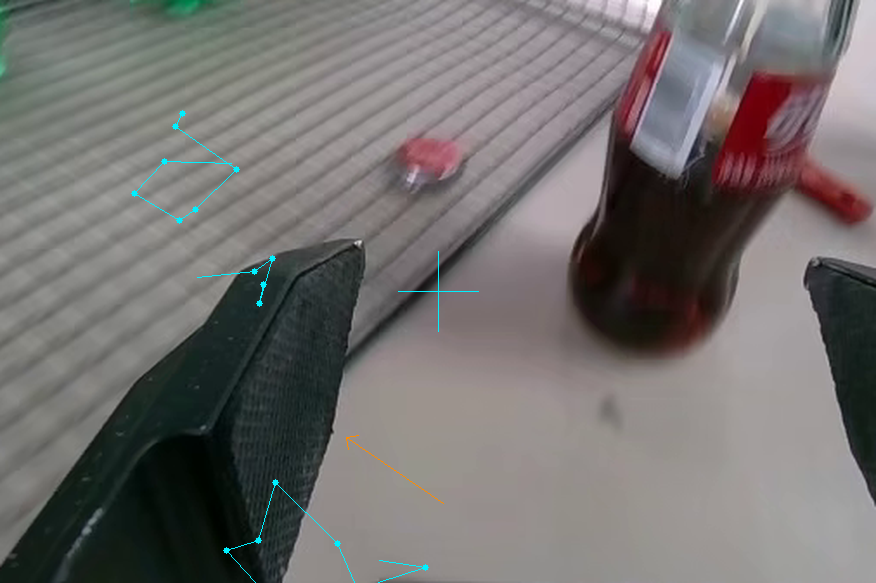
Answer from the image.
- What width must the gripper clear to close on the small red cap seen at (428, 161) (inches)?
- 0.9 in.
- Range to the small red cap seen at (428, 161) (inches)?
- 10.6 in.
